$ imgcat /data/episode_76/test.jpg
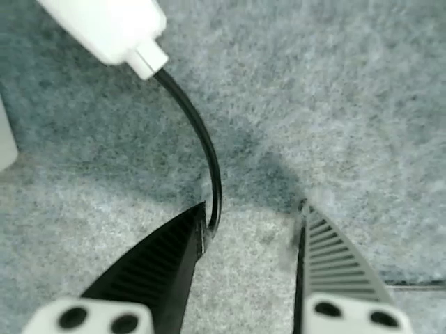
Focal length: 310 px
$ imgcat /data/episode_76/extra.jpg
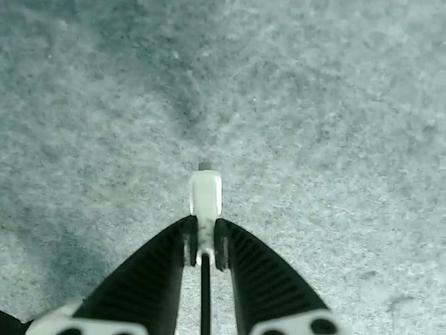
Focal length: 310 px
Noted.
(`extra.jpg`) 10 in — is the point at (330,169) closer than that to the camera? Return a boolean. True
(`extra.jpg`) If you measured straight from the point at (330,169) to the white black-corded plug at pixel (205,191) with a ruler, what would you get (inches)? 3.5 in
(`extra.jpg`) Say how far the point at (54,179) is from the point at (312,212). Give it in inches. 6.4 in
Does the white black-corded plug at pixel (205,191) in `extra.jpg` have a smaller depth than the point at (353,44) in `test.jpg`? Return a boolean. False
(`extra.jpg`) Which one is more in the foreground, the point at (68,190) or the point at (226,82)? The point at (226,82)
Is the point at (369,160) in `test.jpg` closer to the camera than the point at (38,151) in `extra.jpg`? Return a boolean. True
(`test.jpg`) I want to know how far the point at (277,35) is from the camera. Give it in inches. 3.8 in
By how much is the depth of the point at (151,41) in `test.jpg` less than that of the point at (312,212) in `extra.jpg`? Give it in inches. 4.7 in
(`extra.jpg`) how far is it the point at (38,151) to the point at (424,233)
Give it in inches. 9.7 in
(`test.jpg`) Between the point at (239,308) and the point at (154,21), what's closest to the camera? The point at (154,21)
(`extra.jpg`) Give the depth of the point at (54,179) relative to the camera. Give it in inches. 7.7 in
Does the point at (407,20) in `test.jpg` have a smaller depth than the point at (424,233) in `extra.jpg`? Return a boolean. True
